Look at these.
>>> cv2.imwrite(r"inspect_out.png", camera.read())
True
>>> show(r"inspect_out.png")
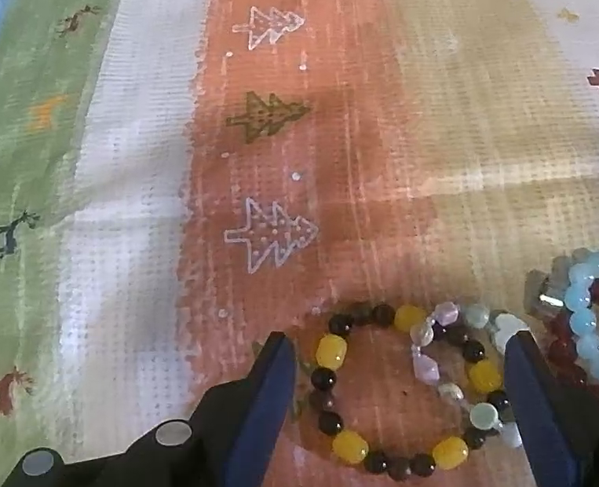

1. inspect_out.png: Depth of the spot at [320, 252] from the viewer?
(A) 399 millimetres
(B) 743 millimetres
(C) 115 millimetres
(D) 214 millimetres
D
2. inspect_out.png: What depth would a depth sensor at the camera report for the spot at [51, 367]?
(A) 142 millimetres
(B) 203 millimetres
B
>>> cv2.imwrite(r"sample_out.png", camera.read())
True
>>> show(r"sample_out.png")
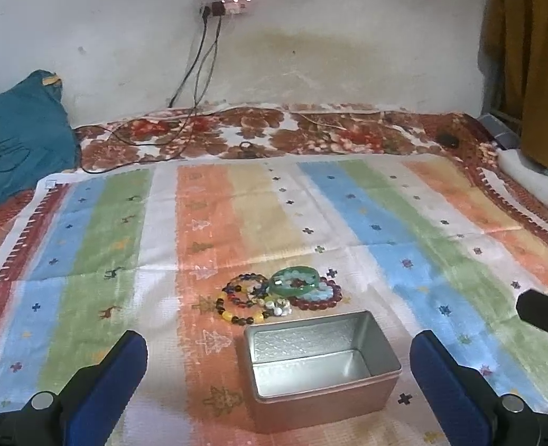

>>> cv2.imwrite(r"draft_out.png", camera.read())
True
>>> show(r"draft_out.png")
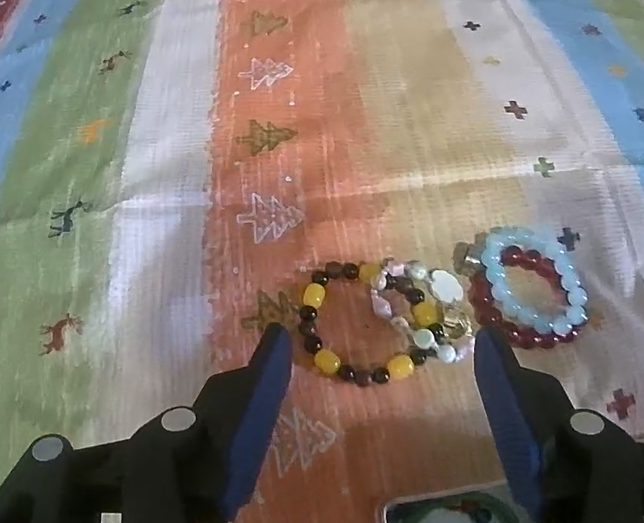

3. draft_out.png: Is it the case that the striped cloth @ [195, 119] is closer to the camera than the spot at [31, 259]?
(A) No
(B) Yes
A
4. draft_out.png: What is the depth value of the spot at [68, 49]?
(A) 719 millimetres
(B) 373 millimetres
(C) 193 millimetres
B
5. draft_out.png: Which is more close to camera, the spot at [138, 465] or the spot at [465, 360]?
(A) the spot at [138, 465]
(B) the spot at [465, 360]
A
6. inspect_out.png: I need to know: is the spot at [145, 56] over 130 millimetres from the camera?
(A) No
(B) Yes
B
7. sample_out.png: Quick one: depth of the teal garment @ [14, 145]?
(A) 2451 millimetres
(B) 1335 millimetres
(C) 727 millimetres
C
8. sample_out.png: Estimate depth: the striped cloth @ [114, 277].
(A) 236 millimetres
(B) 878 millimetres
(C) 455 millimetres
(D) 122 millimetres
C
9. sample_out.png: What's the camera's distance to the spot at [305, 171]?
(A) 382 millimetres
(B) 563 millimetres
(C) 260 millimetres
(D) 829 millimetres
D
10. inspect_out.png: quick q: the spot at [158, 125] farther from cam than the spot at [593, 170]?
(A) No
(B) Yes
B
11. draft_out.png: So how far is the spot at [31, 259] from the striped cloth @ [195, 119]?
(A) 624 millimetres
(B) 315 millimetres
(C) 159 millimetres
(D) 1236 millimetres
C
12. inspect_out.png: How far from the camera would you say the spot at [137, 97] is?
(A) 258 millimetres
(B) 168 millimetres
A
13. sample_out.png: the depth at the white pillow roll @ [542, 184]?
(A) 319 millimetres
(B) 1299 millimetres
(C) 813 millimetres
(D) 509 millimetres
C
